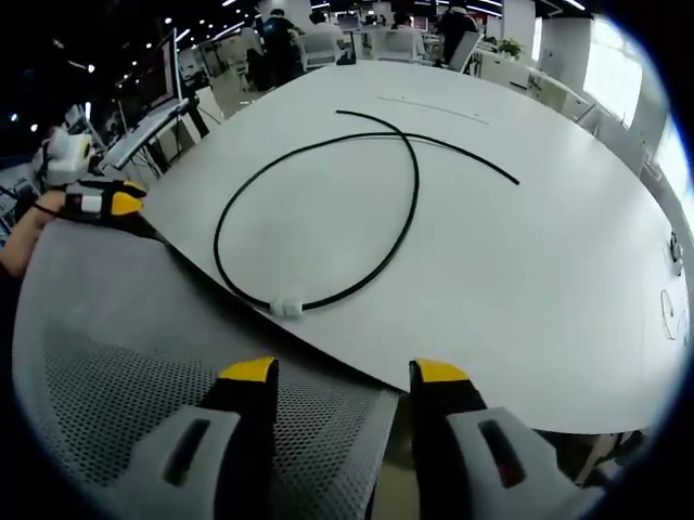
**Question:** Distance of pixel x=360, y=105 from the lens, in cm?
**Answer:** ~46.3 centimetres.

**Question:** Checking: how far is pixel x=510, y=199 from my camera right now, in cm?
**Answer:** ~27.4 centimetres.

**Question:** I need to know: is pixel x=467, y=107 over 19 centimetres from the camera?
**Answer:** Yes.

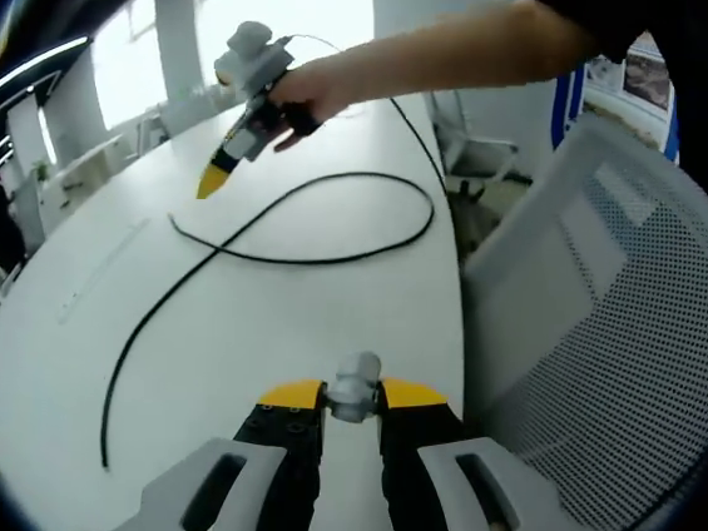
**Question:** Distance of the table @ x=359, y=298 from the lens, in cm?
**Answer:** ~27.6 centimetres.

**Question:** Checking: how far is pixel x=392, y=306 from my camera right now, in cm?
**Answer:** ~26.8 centimetres.

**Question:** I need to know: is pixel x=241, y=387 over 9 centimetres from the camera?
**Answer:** Yes.

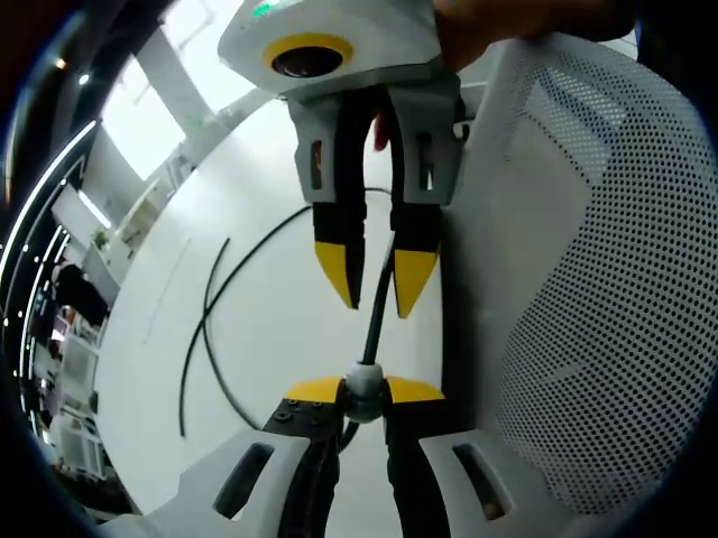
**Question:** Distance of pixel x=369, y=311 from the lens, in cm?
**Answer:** ~23.6 centimetres.

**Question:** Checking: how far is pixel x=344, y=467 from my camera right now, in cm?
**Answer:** ~15.5 centimetres.

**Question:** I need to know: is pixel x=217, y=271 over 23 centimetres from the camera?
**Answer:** Yes.

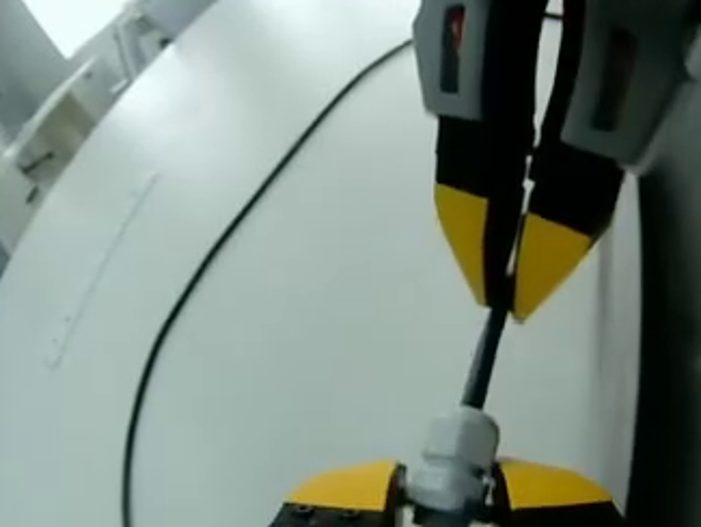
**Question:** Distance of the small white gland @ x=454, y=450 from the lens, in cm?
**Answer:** ~9.9 centimetres.

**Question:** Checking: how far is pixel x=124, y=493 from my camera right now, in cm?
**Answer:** ~30.1 centimetres.

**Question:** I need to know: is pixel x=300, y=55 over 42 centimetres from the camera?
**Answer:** Yes.

